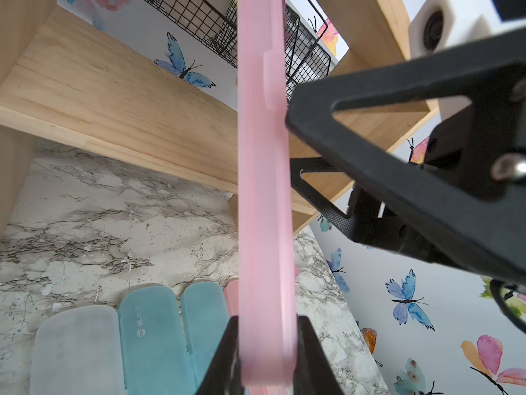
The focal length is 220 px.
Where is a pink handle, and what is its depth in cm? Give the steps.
Pixel: (266, 243)
Endpoints: (238, 193), (289, 193)
Apparent size = 289 - 238 = 51 px
Actual size ≈ 1.8 cm
Distance from the camera = focal length · actual size / apparent size = 220 · 1.8 / 51 = 7.8 cm
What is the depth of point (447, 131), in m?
0.092
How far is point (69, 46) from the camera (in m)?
0.218
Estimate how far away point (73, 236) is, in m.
0.319
